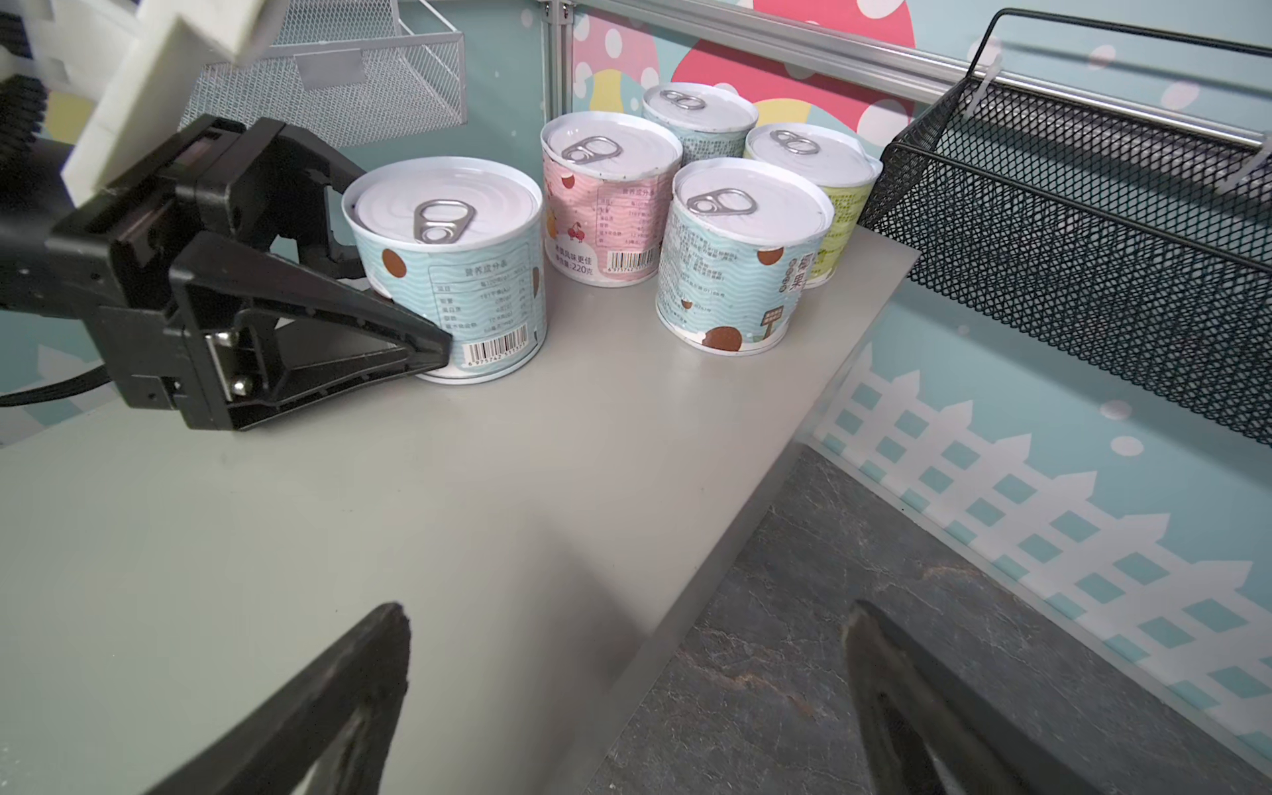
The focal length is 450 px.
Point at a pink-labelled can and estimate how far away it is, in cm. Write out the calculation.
Pixel: (611, 158)
Endpoints: (582, 281), (618, 113)
Span in pixels = √((618 - 582)² + (281 - 113)²) = 172 px
Actual span ≈ 9.3 cm
Distance from the camera = focal length × actual span / span in pixels = 450 × 9.3 / 172 = 24.3 cm
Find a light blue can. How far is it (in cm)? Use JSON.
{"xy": [748, 222], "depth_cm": 19.6}
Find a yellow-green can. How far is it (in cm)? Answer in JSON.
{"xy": [819, 153], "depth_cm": 25.2}
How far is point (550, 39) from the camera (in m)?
0.66
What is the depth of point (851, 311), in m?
0.26
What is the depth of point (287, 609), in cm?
13.4
